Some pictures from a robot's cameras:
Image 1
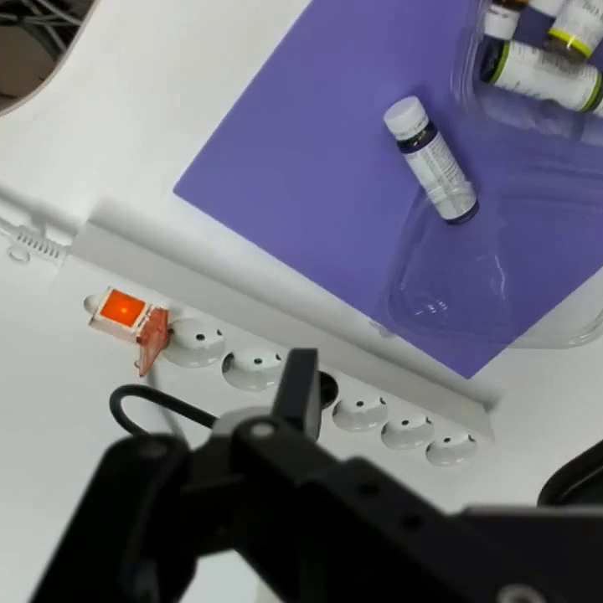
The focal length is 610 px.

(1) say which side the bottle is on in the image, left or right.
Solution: right
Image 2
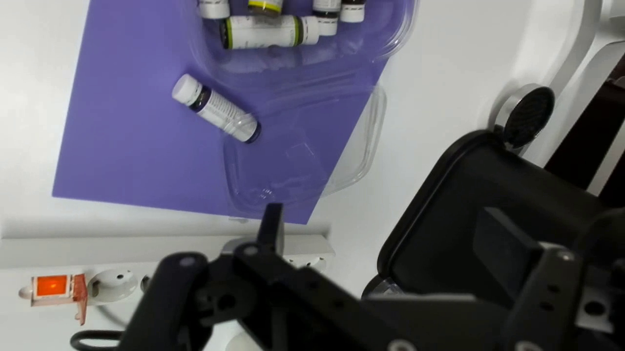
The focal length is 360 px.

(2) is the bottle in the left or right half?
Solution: left
